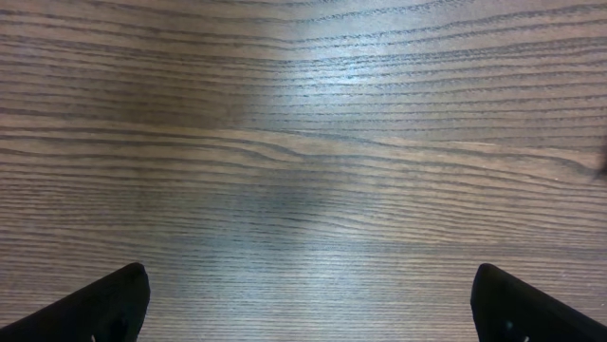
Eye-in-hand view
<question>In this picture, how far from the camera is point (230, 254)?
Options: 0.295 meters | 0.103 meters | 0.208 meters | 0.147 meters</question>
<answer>0.208 meters</answer>
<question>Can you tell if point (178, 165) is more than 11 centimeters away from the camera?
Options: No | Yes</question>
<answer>Yes</answer>
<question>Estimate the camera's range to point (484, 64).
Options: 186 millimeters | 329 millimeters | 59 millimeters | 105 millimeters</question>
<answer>186 millimeters</answer>
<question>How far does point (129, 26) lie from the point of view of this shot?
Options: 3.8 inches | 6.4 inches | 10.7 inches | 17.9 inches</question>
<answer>6.4 inches</answer>
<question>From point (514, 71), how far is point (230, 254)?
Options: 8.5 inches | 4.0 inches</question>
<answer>8.5 inches</answer>
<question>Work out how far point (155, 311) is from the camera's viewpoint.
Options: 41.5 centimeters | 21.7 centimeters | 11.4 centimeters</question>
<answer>21.7 centimeters</answer>
